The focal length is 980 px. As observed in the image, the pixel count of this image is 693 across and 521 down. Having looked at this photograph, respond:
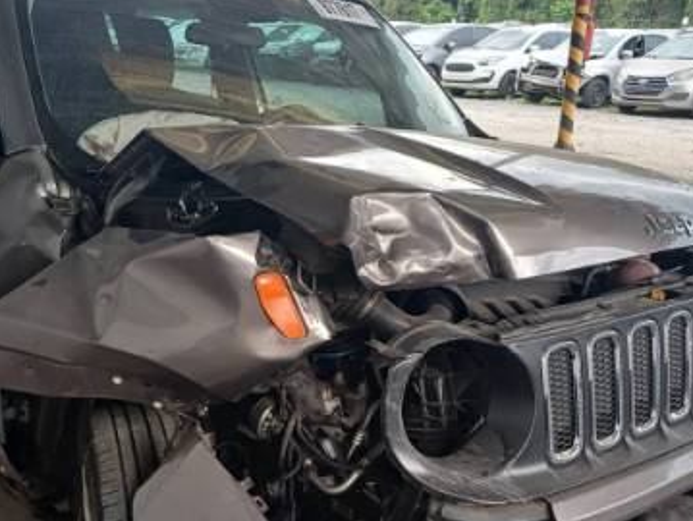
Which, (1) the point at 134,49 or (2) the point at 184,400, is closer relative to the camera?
(2) the point at 184,400

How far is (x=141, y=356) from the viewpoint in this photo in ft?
6.14

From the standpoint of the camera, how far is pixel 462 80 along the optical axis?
799 inches

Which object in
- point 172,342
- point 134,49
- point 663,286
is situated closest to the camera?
point 172,342

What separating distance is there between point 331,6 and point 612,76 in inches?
632

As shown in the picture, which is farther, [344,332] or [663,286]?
[663,286]

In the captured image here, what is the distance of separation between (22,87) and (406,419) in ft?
4.53

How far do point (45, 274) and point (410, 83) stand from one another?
182cm

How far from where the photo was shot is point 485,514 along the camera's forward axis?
6.07 ft

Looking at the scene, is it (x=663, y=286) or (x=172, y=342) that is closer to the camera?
(x=172, y=342)

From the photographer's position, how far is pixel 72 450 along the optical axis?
2366mm

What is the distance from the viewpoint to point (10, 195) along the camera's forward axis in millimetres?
2290

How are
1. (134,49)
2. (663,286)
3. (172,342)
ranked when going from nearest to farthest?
(172,342) → (663,286) → (134,49)

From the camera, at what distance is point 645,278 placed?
7.78 ft

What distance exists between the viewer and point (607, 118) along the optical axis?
16830mm

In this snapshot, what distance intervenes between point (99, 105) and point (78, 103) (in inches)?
2.4

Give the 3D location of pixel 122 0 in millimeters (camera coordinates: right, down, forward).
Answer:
(-671, -773, 2948)

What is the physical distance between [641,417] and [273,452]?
2.66 feet

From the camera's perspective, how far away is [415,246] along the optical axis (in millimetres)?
1897

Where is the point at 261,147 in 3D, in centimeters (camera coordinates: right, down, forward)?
(-19, -24, 215)

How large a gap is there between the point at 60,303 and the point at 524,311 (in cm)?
99

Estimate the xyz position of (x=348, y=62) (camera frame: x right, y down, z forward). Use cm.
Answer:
(0, -67, 341)

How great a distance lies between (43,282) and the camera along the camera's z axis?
2053 mm
